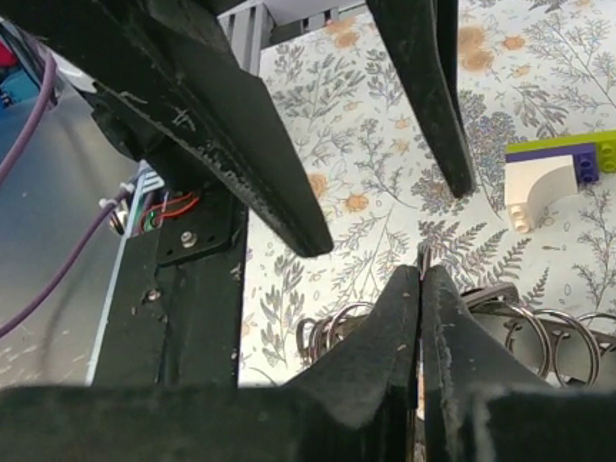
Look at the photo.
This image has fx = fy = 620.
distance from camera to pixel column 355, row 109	59.4 centimetres
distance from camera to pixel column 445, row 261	44.0 centimetres
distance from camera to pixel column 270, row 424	3.4 centimetres
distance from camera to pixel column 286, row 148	17.6 centimetres
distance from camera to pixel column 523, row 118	49.1 centimetres
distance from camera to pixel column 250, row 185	15.4 centimetres
